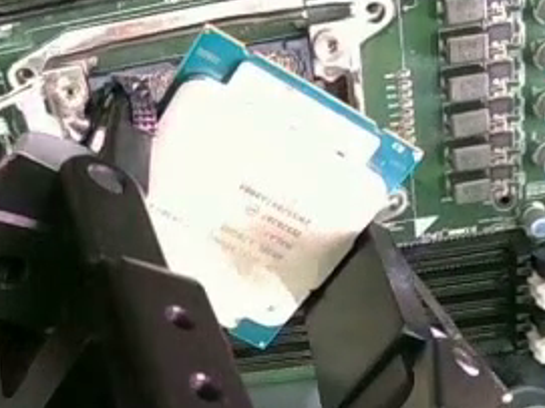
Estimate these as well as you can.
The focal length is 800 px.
[request] How far away from the viewer does the spot at (535, 396) sit?
[reply] 9.8 inches
[request] Length of the straight line joining the spot at (93, 312) and the spot at (441, 81)?
[reply] 6.1 inches
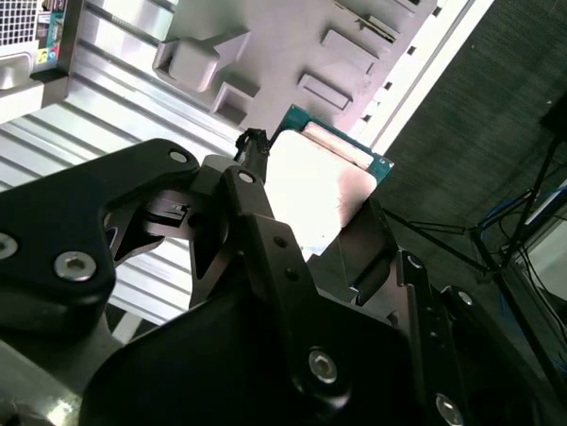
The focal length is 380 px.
[request] How far away from the viewer does the spot at (239, 50) sit?
[reply] 14.6 inches
[request] Length of the straight line joining the spot at (527, 272) and the spot at (340, 316)?
[reply] 51.1 inches
